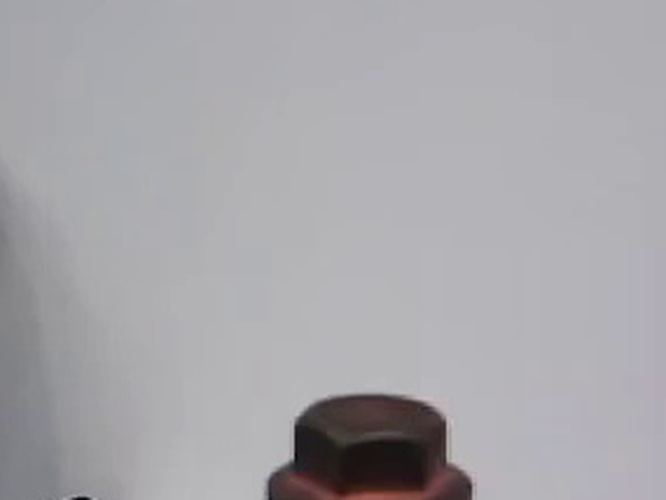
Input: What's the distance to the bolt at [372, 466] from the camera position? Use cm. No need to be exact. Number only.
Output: 11
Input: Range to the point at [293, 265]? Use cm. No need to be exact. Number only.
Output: 77
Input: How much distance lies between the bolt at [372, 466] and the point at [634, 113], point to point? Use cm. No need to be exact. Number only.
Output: 57
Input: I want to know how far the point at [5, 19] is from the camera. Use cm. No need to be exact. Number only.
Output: 89
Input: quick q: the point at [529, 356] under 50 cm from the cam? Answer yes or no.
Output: no
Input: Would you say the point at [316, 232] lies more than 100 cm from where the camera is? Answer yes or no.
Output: no
